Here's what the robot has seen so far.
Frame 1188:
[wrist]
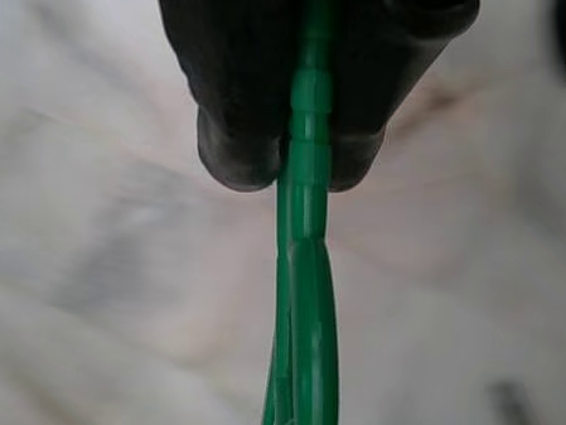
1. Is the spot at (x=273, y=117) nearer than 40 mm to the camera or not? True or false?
false
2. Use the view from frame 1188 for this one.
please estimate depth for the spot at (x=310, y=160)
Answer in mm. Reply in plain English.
The spot at (x=310, y=160) sits 67 mm from the camera.
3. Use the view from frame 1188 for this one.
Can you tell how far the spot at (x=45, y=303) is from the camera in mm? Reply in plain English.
The estimated depth of the spot at (x=45, y=303) from the camera is 706 mm.
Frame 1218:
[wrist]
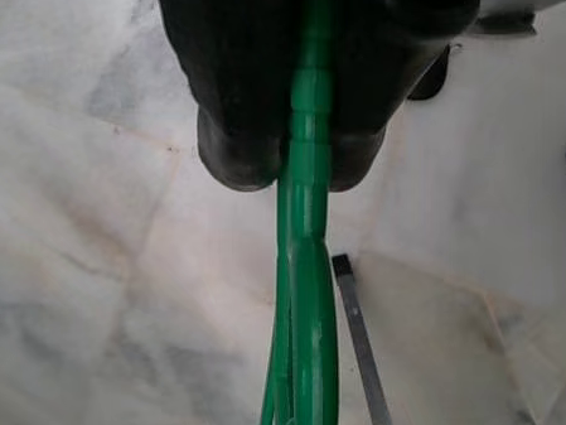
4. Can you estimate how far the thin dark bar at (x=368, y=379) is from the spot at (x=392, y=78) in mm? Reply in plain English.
The thin dark bar at (x=368, y=379) lies at a distance from the spot at (x=392, y=78) of about 504 mm.
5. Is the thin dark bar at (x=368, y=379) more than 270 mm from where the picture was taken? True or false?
true
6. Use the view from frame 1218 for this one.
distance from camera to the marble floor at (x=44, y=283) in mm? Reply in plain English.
Along the camera's viewing axis, the marble floor at (x=44, y=283) is 707 mm out.
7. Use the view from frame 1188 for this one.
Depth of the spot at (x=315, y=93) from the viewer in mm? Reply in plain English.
Along the camera's viewing axis, the spot at (x=315, y=93) is 65 mm out.
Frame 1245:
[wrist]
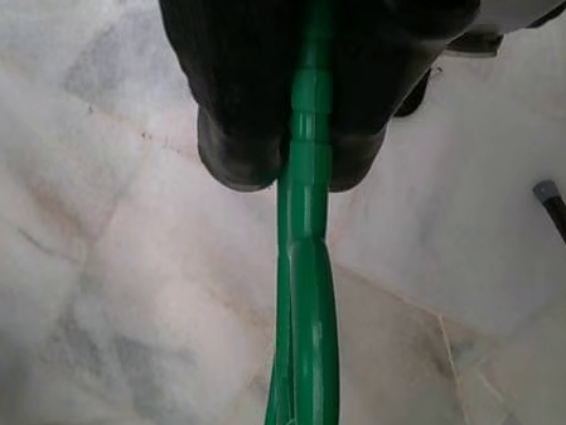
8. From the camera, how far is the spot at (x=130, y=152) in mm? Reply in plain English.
In this image, the depth of the spot at (x=130, y=152) is roughly 649 mm.
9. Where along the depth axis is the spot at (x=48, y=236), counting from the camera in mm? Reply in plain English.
The z-distance from the camera to the spot at (x=48, y=236) is 672 mm.
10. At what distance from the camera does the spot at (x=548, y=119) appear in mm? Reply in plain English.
By my estimate, the spot at (x=548, y=119) is 600 mm from the camera.
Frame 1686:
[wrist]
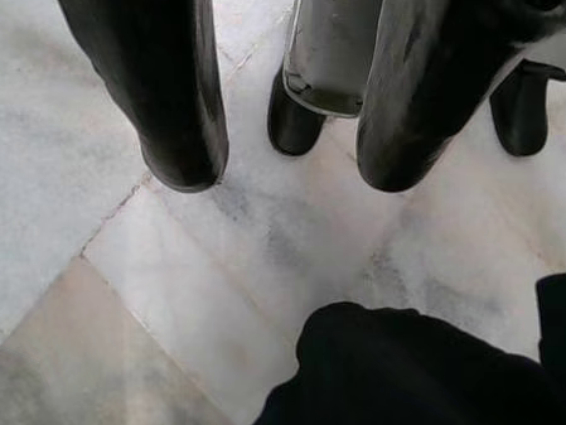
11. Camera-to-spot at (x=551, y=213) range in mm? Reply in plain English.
In this image, the depth of the spot at (x=551, y=213) is roughly 666 mm.
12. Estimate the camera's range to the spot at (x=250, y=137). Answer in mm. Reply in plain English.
Relative to the camera, the spot at (x=250, y=137) sits at a depth of 620 mm.
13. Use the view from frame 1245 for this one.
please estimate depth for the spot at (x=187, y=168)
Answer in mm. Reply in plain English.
The distance between the lens and the spot at (x=187, y=168) is 646 mm.
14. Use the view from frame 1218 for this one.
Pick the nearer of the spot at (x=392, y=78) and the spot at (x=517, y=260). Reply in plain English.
Between the spot at (x=392, y=78) and the spot at (x=517, y=260), the one more in the foreground is the spot at (x=392, y=78).
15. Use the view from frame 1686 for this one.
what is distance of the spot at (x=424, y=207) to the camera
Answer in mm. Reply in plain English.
The spot at (x=424, y=207) is at a depth of 646 mm.
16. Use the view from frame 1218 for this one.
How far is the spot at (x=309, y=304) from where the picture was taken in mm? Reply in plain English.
The picture puts the spot at (x=309, y=304) at a depth of 63 mm.
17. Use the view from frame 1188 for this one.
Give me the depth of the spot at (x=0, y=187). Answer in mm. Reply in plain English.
In camera coordinates, the spot at (x=0, y=187) has a depth of 693 mm.
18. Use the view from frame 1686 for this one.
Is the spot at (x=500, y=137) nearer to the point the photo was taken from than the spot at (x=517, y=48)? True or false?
false
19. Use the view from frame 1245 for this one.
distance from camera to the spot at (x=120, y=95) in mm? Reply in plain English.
The camera is separated from the spot at (x=120, y=95) by 639 mm.
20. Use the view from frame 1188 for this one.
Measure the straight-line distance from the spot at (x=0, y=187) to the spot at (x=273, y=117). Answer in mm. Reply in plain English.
A straight line from the spot at (x=0, y=187) to the spot at (x=273, y=117) would be 736 mm long.
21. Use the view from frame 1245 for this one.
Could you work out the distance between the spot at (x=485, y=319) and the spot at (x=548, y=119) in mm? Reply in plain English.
In the real scene, the spot at (x=485, y=319) and the spot at (x=548, y=119) are separated by 259 mm, point to point.
